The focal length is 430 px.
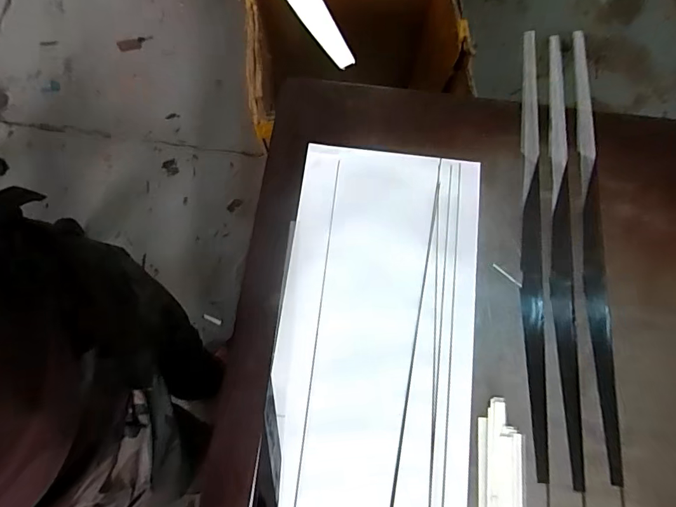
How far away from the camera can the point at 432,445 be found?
49.0 cm

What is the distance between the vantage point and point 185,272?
136.2 centimetres

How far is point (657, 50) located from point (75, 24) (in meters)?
2.124

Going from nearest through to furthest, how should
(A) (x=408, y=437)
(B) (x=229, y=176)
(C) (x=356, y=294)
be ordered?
(A) (x=408, y=437)
(C) (x=356, y=294)
(B) (x=229, y=176)

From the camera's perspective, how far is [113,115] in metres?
1.513

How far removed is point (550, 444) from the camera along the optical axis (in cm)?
49.0

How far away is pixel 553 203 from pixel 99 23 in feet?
5.726

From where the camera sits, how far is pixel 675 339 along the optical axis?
0.530 metres

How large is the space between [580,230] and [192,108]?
136.1cm

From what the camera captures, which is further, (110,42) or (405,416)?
(110,42)

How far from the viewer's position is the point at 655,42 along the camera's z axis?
1.514 m

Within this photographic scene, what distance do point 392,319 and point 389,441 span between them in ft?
0.457

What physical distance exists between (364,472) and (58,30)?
1876 millimetres

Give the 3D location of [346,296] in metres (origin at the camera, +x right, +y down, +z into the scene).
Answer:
(0.011, 0.054, 0.536)

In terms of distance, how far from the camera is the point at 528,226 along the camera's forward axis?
55.3cm

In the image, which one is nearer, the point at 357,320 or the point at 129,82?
the point at 357,320

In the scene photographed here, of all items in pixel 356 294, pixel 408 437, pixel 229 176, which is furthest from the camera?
pixel 229 176

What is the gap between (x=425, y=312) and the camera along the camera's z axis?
1.744ft

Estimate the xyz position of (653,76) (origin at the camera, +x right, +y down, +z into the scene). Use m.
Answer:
(1.116, -0.626, 1.506)

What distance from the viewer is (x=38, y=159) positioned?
4.781ft

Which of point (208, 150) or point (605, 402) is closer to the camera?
point (605, 402)

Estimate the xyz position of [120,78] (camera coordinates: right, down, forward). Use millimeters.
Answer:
(-780, -627, 1525)

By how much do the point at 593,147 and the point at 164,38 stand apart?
150.4 centimetres
